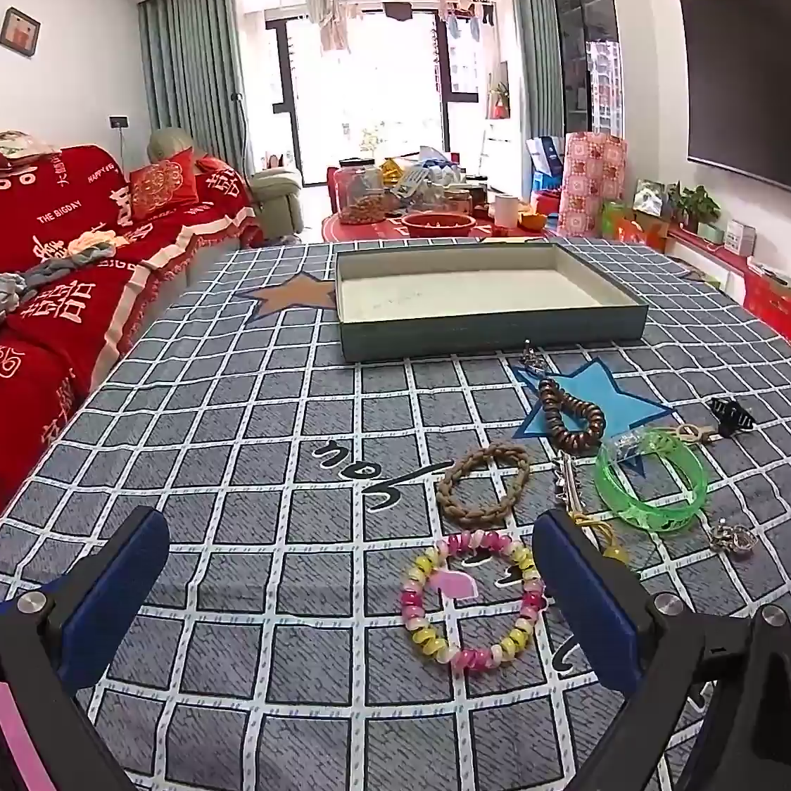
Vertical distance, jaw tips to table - 7.5 centimetres.
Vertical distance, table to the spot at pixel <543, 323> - 2.5 centimetres.
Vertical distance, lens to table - 17.4 centimetres.
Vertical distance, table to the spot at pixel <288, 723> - 0.0 centimetres.
